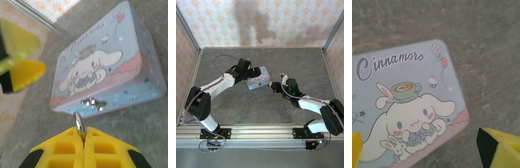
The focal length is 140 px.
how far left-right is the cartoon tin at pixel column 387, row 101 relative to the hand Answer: left 0.033 metres
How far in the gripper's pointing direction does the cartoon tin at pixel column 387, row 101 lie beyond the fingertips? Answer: approximately 0.052 metres
